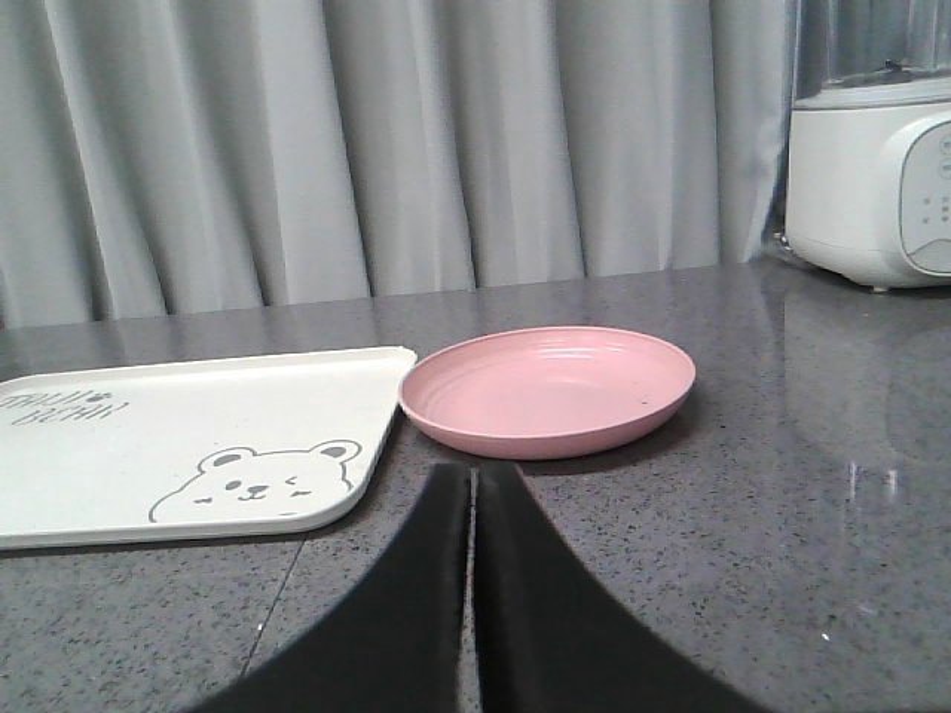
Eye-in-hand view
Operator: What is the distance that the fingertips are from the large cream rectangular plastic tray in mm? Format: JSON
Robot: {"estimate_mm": 402}
